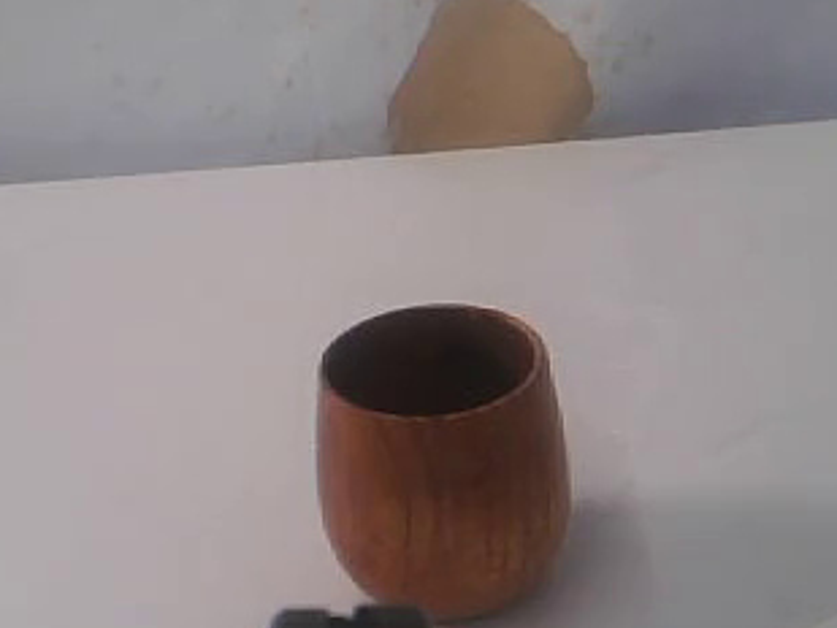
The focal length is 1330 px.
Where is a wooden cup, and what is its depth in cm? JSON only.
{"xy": [440, 453], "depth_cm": 35.9}
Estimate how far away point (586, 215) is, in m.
0.63
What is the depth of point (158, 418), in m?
0.52
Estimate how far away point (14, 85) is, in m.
0.74
